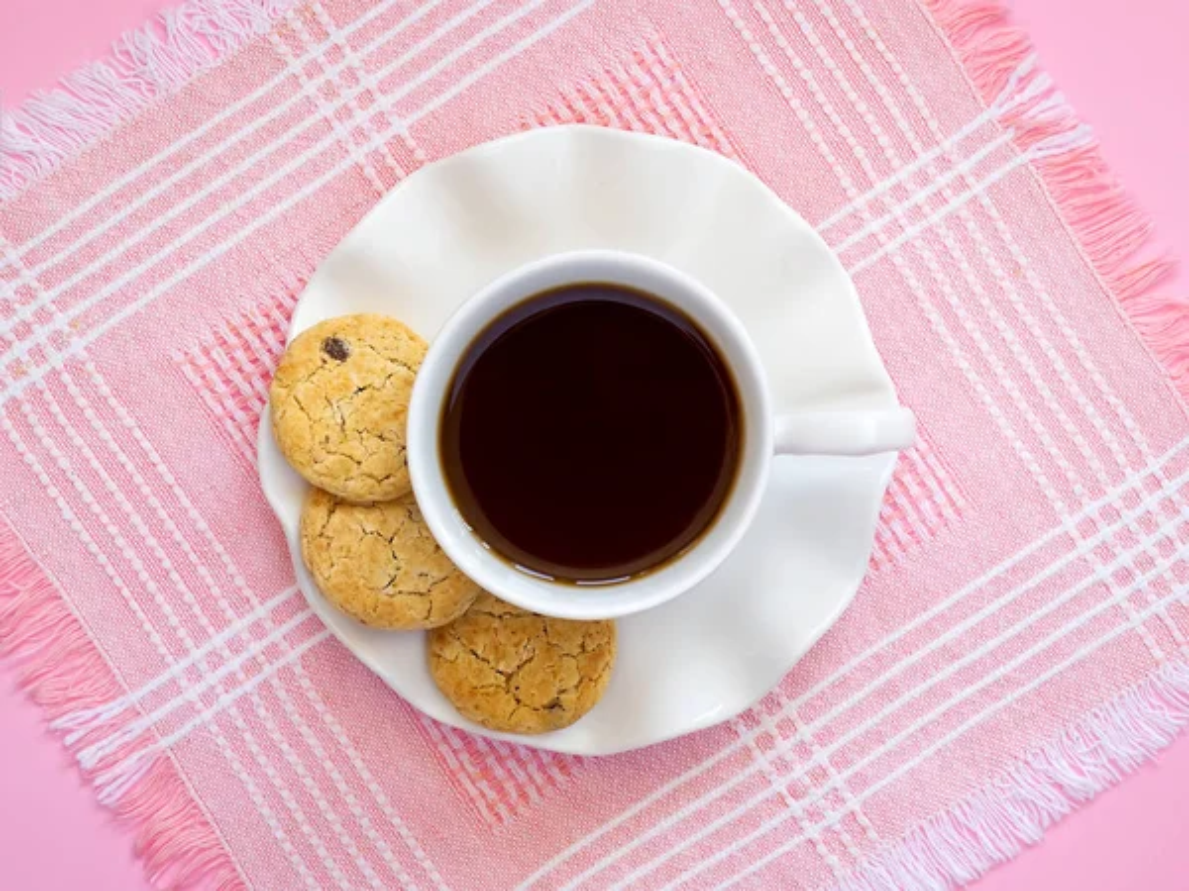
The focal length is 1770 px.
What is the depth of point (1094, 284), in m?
0.469
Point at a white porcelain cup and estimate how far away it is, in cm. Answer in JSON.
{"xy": [750, 462], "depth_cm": 39.9}
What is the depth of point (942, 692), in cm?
47.1
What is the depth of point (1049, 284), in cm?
46.9
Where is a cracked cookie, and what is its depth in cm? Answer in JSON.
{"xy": [522, 666], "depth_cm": 43.6}
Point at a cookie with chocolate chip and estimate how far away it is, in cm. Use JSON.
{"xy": [347, 404], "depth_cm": 42.0}
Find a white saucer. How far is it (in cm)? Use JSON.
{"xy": [783, 323], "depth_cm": 42.7}
